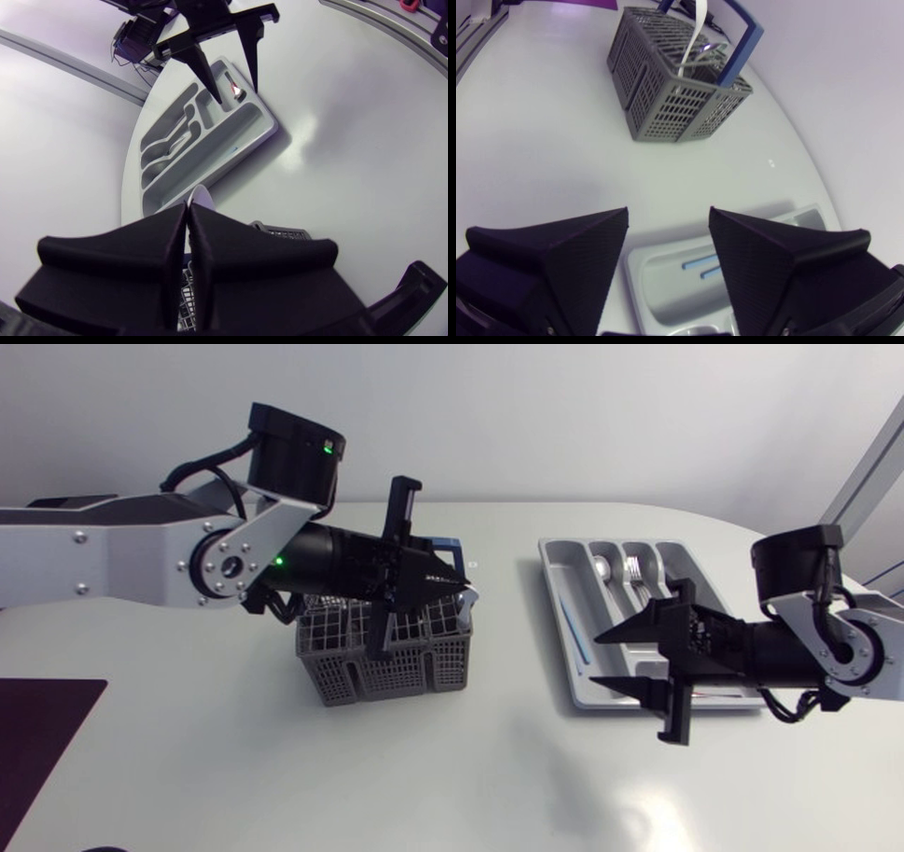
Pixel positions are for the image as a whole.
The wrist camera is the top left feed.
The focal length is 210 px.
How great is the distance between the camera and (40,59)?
0.53 meters

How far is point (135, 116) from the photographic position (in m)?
1.13

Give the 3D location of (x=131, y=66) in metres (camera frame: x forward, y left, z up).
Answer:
(1.333, 0.674, 0.766)

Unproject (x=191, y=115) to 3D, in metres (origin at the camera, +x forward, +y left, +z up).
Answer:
(0.499, 0.077, 0.128)

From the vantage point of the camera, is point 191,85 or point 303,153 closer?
point 303,153

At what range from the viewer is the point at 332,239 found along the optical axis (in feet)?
0.77

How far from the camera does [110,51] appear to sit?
124.4cm

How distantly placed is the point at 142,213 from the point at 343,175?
418 mm

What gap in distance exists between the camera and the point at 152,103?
0.80 metres

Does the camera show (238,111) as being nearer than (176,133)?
Yes

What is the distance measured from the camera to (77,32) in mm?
1119

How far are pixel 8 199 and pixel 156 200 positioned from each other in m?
0.49

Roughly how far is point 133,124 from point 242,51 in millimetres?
817

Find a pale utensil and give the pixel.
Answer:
(198, 198)

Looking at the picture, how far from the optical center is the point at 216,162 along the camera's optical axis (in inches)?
16.84

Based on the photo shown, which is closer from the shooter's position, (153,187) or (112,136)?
(153,187)

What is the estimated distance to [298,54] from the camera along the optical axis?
0.35m

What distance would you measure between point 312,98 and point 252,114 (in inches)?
4.63
